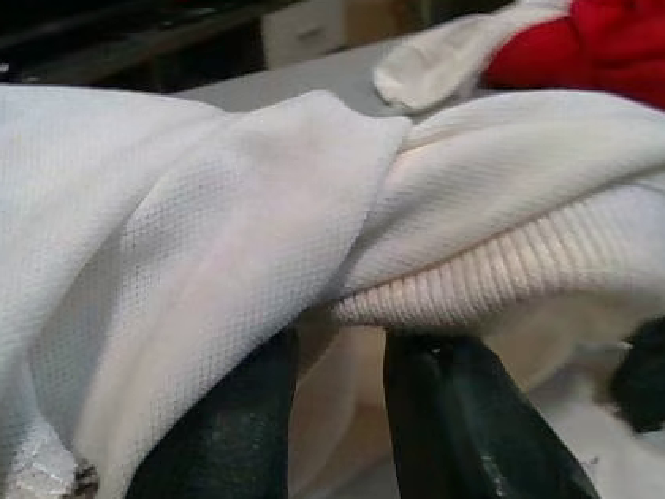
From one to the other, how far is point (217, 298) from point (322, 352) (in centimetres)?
2.4

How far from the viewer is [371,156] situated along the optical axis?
8.4 cm

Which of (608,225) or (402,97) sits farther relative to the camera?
(402,97)

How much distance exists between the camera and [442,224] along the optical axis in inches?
3.20

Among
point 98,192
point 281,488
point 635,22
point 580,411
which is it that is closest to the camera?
point 281,488

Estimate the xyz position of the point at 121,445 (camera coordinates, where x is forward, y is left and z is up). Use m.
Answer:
(0.070, 0.023, -0.022)

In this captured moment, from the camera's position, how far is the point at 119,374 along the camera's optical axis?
0.256 feet

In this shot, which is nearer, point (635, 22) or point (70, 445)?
point (70, 445)

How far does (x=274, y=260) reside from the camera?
0.08m

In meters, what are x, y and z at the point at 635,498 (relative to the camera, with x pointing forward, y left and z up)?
(0.183, -0.085, -0.070)

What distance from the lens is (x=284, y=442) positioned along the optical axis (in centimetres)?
7.0

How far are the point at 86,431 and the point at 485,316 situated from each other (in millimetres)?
50

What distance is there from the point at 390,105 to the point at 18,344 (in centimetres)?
52.4

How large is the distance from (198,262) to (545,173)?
44 mm

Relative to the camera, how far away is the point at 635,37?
50.4 cm

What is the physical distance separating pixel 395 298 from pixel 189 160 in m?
0.03

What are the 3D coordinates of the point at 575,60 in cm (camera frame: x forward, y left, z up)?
(53.0, -19.0, 14.7)

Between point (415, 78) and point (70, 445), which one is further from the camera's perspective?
point (415, 78)

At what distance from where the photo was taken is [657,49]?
1.612 ft

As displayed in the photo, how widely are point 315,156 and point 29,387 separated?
1.84 inches

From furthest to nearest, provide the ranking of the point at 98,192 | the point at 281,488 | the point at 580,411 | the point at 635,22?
1. the point at 635,22
2. the point at 580,411
3. the point at 98,192
4. the point at 281,488

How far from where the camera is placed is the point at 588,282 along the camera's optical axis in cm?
7.4

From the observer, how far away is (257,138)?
91mm
